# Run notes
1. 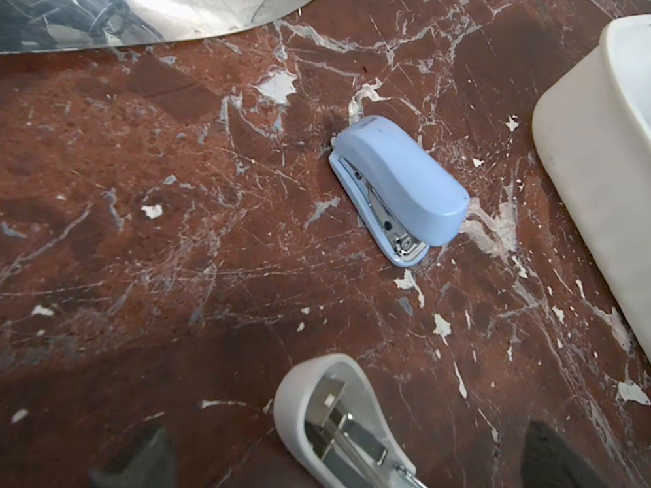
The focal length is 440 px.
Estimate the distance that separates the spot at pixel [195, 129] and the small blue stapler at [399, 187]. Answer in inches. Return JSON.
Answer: {"value_in": 3.3}
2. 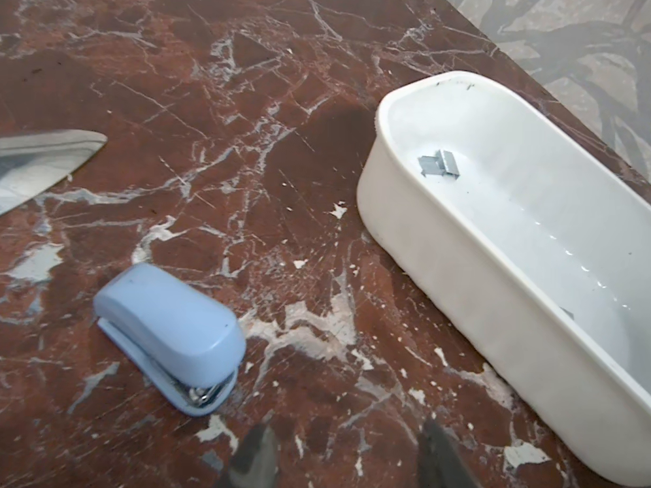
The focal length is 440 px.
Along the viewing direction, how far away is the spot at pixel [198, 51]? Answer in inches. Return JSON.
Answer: {"value_in": 12.6}
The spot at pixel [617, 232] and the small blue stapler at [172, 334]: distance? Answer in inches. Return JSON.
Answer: {"value_in": 11.8}
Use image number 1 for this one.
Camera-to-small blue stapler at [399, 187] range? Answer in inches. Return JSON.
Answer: {"value_in": 6.7}
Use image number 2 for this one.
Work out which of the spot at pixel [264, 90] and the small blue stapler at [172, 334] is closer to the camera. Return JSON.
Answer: {"value": "small blue stapler at [172, 334]"}
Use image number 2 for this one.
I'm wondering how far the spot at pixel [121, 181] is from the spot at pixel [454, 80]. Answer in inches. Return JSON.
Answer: {"value_in": 8.8}
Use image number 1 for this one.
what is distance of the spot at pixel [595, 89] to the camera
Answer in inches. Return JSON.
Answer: {"value_in": 8.7}
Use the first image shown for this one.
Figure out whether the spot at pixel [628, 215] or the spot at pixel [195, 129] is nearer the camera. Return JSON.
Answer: {"value": "spot at pixel [195, 129]"}
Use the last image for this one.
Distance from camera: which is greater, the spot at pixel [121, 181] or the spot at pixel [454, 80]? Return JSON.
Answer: {"value": "spot at pixel [454, 80]"}
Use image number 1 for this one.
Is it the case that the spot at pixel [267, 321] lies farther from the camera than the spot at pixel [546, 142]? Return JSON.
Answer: {"value": false}
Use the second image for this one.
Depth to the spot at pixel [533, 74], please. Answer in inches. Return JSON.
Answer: {"value_in": 24.0}
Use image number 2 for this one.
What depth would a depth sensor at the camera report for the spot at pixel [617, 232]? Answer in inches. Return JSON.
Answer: {"value_in": 12.0}
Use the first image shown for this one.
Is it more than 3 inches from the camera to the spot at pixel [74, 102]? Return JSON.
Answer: {"value": true}
